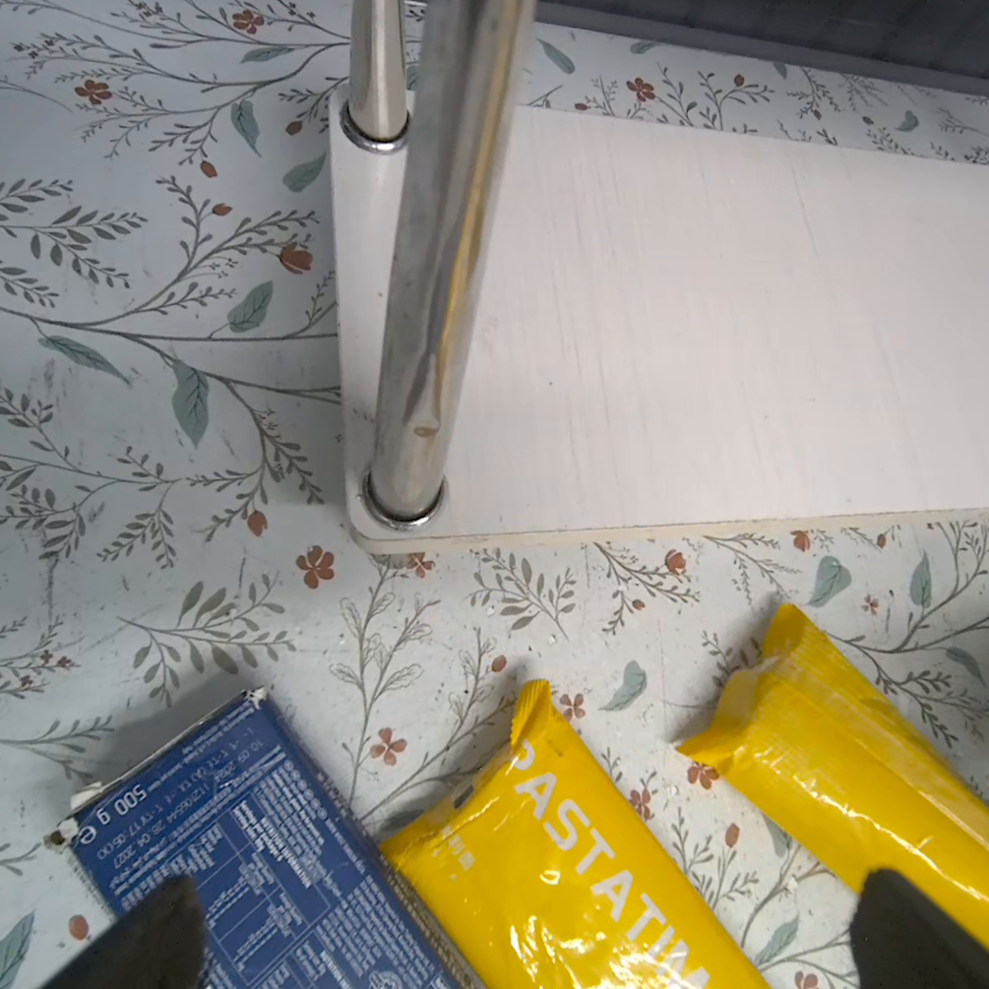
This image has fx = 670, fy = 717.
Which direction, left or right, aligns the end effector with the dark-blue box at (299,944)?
left
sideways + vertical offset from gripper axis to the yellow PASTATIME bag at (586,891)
0.9 inches right / 5.6 inches down
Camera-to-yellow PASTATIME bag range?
around 10.1 inches
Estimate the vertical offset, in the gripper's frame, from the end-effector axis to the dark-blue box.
5.1 inches down
